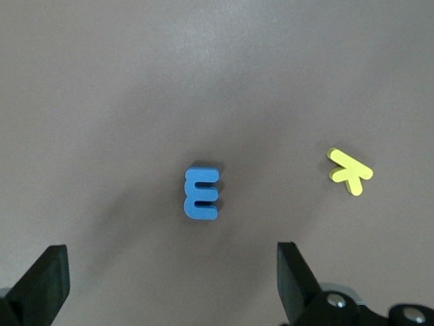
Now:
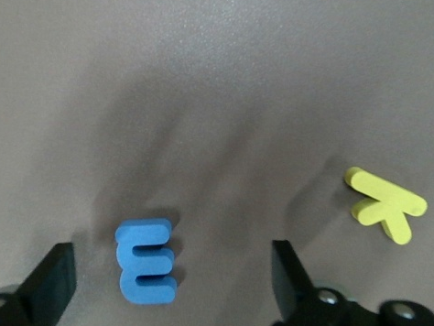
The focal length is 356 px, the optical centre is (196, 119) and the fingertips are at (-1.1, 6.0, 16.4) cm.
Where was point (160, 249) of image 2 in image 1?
[211, 186]
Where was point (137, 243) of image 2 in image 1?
[198, 180]
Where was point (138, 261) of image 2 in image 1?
[197, 191]
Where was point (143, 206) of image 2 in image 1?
[200, 159]
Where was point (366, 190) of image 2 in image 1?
[339, 161]
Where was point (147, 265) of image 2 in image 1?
[203, 194]
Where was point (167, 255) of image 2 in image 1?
[215, 190]
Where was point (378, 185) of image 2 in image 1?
[346, 159]
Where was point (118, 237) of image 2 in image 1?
[187, 175]
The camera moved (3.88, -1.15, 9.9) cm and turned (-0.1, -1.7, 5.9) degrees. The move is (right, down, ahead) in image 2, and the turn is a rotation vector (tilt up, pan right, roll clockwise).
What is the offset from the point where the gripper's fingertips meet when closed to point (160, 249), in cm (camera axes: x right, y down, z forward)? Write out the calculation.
In image 1: (211, 186)
Lens distortion: small
Corrected for the turn = (211, 186) rotated by (0.1, 1.7, -5.9) degrees = (228, 183)
Parallax in x = 228 - 160 = 68 px
Pixels from centre = 228 - 196 = 32 px
Depth = (focal length · move right - pixels from centre · move ahead) / parallax = (356 · 3.88 - 32 · 9.9) / 68 = (1381.28 - 316.8) / 68 = 1064.48 / 68 = 15.7 cm
Right of the camera = (x - centre x) · depth / focal length = (160 - 196) · 15.7 / 356 = -1.6 cm
Down from the camera = (y - centre y) · depth / focal length = (249 - 119) · 15.7 / 356 = 5.7 cm
From the fingertips = (right, down, depth) - fingertips = (-1.6, 5.7, 15.7) - (-1.1, 6.0, 16.4) = (-0.5, -0.3, -0.7) cm
Between the fingers? yes
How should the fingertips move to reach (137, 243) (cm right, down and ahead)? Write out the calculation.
In image 1: (198, 180)
Lens distortion: small
Corrected for the turn = (198, 180) rotated by (0.1, 1.7, -5.9) degrees = (215, 178)
Parallax in x = 215 - 137 = 78 px
Pixels from centre = 215 - 196 = 19 px
Depth = (focal length · move right - pixels from centre · move ahead) / parallax = (356 · 3.88 - 19 · 9.9) / 78 = (1381.28 - 188.1) / 78 = 1193.18 / 78 = 15.3 cm
Right of the camera = (x - centre x) · depth / focal length = (137 - 196) · 15.3 / 356 = -2.5 cm
Down from the camera = (y - centre y) · depth / focal length = (243 - 119) · 15.3 / 356 = 5.3 cm
From the fingertips = (right, down, depth) - fingertips = (-2.5, 5.3, 15.3) - (-1.1, 6.0, 16.4) = (-1.4, -0.7, -1.1) cm
Between the fingers? yes
